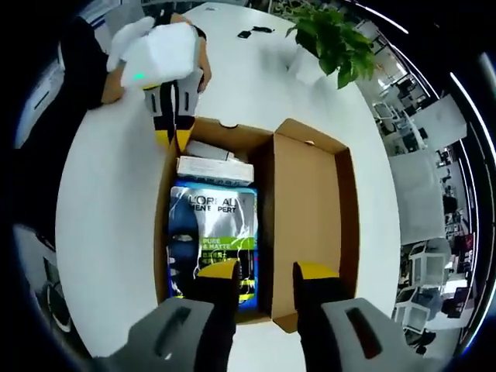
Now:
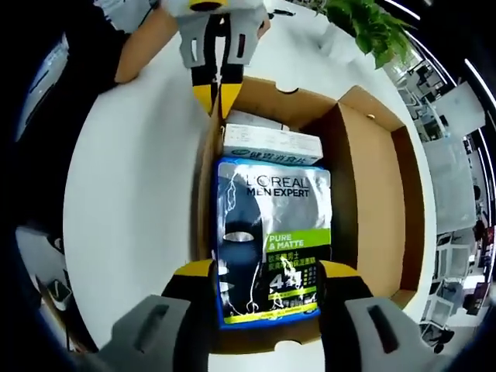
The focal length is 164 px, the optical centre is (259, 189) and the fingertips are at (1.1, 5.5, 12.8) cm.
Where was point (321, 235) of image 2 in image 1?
[244, 241]
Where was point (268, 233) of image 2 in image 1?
[203, 237]
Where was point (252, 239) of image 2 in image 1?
[191, 240]
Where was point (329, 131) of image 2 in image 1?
[267, 157]
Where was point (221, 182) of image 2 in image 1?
[172, 200]
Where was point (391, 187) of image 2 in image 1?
[327, 203]
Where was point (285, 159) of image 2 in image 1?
[224, 182]
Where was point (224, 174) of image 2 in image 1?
[174, 194]
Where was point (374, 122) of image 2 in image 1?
[315, 147]
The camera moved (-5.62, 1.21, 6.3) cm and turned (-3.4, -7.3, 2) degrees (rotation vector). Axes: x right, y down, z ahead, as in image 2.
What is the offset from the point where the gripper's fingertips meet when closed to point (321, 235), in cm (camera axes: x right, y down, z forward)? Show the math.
In image 1: (244, 241)
Lens distortion: too large to triangulate
Depth ≈ 17.1 cm
Right of the camera ≈ 7.0 cm
Down from the camera ≈ 5.2 cm
From the fingertips = (right, down, depth) − fingertips = (7.0, 5.2, 17.1) − (1.1, 5.5, 12.8) = (5.9, -0.3, 4.3) cm
Would the fingertips close on that exact spot? no
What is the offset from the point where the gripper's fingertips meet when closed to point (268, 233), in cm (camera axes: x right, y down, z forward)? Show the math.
In image 1: (203, 237)
Lens distortion: too large to triangulate
Depth ≈ 15.8 cm
Right of the camera ≈ 0.9 cm
Down from the camera ≈ 4.4 cm
From the fingertips = (right, down, depth) − fingertips = (0.9, 4.4, 15.8) − (1.1, 5.5, 12.8) = (-0.2, -1.1, 3.0) cm
Would the fingertips close on that exact spot? no
